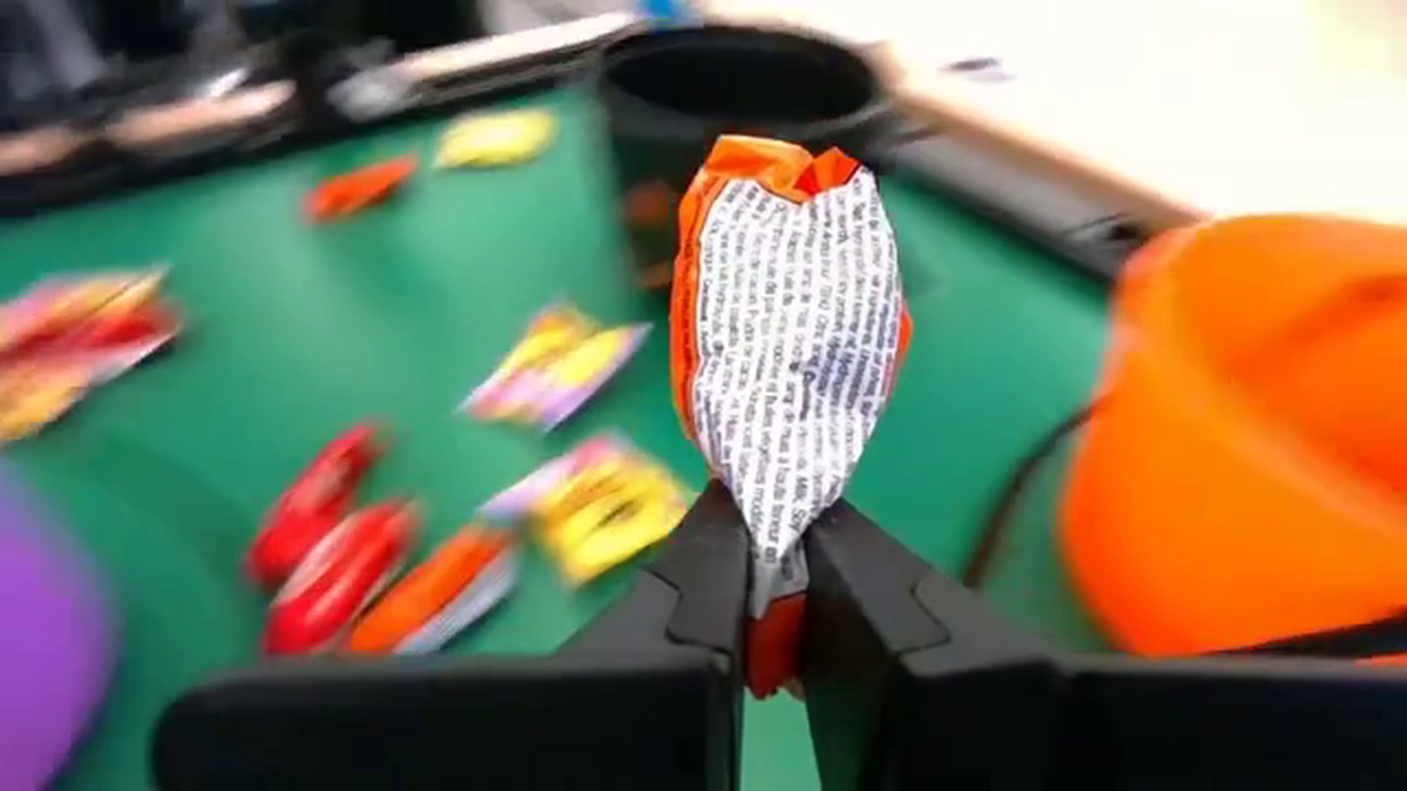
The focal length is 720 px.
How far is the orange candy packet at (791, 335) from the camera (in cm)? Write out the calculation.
Actual size ≈ 7.5 cm
Edges: (791, 143), (791, 675)
Apparent size = 675 - 143 = 532 px
Depth = focal length × actual size / apparent size = 720 × 7.5 / 532 = 10.2 cm
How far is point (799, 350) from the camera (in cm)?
9.8
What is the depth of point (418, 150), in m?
0.637
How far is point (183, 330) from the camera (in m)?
0.458
